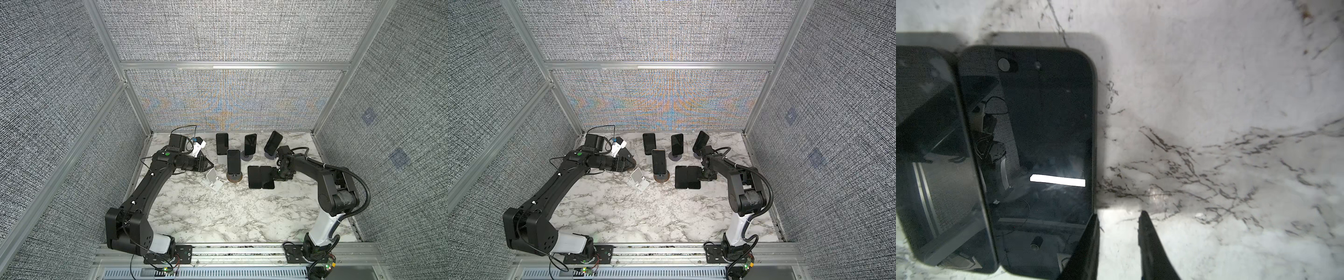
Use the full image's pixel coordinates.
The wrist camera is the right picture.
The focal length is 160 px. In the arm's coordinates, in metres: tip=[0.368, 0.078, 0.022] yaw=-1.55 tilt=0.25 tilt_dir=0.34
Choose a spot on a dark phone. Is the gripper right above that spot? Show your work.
Dark phone: at (1041, 145)
Spot straight below the gripper: (1113, 211)
Error right in the image ≈ -0.040 m
Error up in the image ≈ 0.045 m
Image right, in the arm's axes = (cos(yaw), sin(yaw)) = (cos(-1.55), sin(-1.55)) = (0.021, -1.000)
Image up, in the arm's axes = (-sin(yaw), cos(yaw)) = (1.000, 0.021)
Move = error right × image right + error up × image up = -0.040 × (0.021, -1.000) + 0.045 × (1.000, 0.021) = (0.044, 0.041) m
New position = tip + move = (0.368, 0.078) + (0.044, 0.041) = (0.412, 0.119) m
Length of the move = √(0.044² + 0.041²) = 0.060 m
Lined up (within 0.02 m)? 0.060 ≥ 0.02, so no
